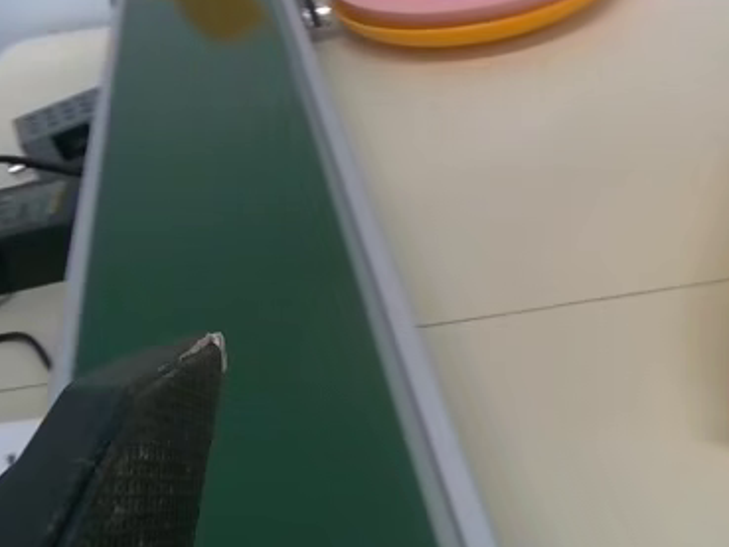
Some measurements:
Input: Estimate the camera's range to point (315, 508). Report lengths in centimetres. Digits only.
Output: 17.3
Input: point (334, 230) vs point (28, 354), which is further away
Output: point (28, 354)
Input: Less than 20 centimeters between the lens and point (465, 50)?
Output: No
Input: Please tell me the depth of point (62, 170) as seen from the camera. Report lengths in centimetres. Digits only.
Output: 41.2
Input: Which one is less deep in the scene, point (113, 405) or point (461, 28)?
Output: point (113, 405)
